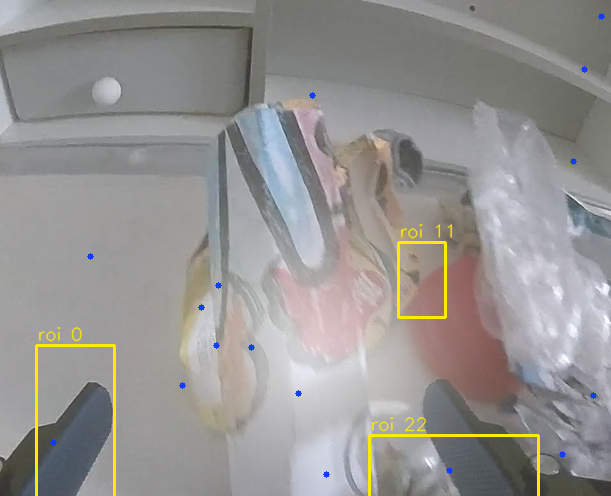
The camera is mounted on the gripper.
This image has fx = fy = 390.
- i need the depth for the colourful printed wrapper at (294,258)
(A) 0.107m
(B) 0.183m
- A
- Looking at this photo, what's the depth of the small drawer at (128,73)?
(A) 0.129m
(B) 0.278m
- B
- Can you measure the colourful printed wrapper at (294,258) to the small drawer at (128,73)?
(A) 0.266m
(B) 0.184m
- A
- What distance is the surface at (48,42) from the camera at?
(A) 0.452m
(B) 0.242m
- B
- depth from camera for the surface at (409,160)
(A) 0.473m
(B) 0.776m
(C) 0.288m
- C
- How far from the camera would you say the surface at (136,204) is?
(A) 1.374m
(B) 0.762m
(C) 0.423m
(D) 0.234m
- D
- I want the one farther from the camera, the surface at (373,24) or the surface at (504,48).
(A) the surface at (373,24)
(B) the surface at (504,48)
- A
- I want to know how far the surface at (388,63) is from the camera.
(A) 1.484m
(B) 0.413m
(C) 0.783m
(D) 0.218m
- B
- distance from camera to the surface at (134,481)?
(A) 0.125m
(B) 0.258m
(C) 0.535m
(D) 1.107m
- A
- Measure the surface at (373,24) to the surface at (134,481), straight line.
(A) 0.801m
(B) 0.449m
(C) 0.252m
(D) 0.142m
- B
